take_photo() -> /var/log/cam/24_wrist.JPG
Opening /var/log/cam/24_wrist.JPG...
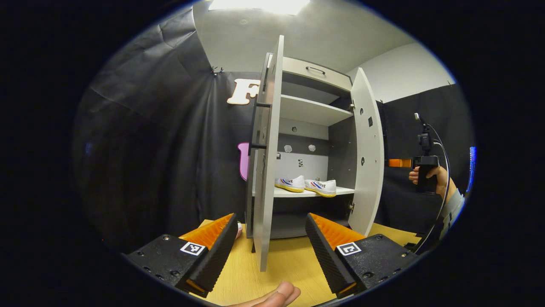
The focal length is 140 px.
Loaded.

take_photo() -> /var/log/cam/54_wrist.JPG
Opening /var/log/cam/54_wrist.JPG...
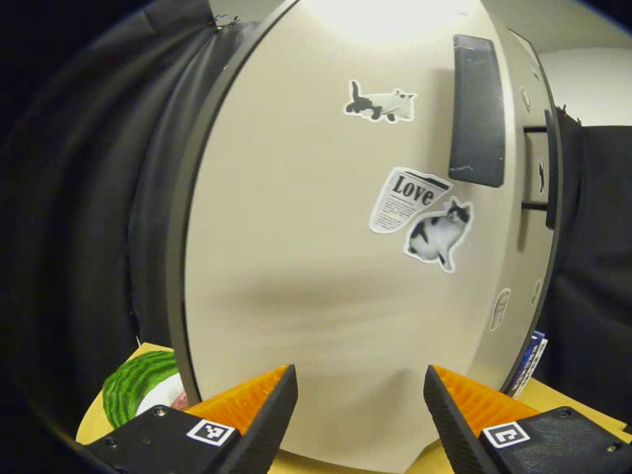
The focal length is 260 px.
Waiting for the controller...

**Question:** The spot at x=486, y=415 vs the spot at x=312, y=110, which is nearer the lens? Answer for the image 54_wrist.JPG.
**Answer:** The spot at x=486, y=415.

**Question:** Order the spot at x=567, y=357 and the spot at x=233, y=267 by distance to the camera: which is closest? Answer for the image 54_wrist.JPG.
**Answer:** The spot at x=233, y=267.

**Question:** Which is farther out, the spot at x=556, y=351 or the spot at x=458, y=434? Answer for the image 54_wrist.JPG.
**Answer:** The spot at x=556, y=351.

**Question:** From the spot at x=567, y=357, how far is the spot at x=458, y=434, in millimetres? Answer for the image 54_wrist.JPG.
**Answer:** 1246 mm.

